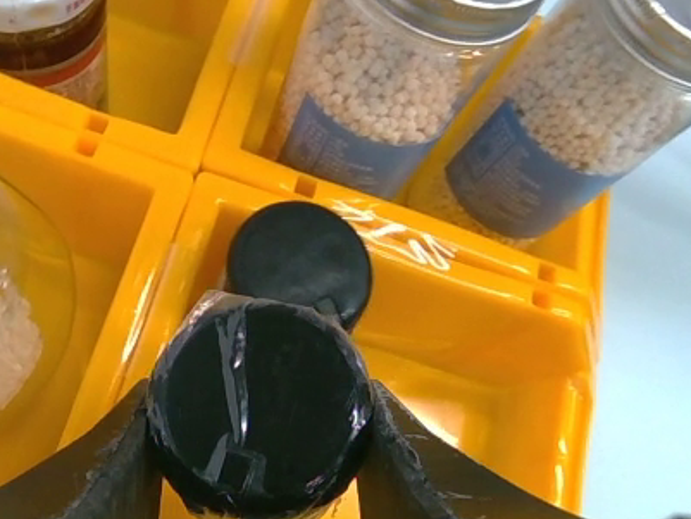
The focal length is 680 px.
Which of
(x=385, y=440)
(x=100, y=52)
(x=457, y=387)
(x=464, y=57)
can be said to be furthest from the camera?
(x=457, y=387)

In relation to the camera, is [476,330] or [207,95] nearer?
[207,95]

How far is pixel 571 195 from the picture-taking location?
0.26 meters

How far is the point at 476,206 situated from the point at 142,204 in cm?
13.5

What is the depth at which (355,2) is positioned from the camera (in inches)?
7.44

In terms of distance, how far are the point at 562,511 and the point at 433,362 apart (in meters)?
0.21

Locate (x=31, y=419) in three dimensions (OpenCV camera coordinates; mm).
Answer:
(-117, 59, 235)

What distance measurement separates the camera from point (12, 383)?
21.2cm

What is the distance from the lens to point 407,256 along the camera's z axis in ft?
0.75

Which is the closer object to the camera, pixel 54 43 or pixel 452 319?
pixel 54 43

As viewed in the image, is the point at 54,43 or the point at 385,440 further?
the point at 54,43

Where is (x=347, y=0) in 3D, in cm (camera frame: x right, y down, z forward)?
(0.0, -7.0, 19.2)

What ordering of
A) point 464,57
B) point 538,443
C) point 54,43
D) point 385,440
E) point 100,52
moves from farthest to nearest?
point 538,443 > point 100,52 > point 54,43 > point 464,57 > point 385,440

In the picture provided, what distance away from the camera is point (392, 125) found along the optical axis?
22.0 centimetres

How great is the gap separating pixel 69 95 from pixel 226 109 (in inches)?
2.53

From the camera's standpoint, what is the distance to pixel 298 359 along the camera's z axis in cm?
12.3

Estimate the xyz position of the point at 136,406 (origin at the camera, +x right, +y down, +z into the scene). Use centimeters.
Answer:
(-3.9, 2.7, 12.0)

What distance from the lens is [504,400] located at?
0.30 m

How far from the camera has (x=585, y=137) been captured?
0.23 metres

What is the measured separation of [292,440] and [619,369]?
262 mm

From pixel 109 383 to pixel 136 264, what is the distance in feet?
0.12

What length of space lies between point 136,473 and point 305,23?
0.531ft

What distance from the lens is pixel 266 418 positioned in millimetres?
117
